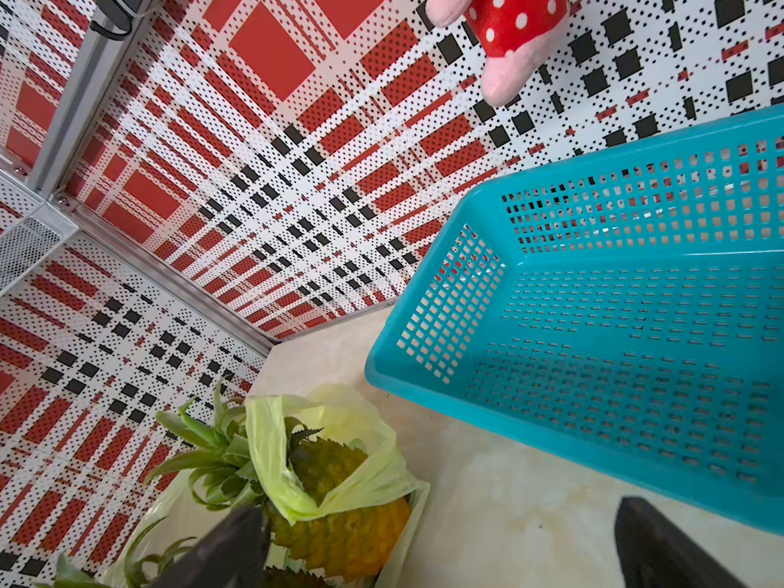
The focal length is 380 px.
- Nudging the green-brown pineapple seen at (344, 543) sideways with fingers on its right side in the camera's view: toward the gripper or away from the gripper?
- away from the gripper
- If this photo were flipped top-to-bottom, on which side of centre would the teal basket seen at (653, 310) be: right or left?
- right
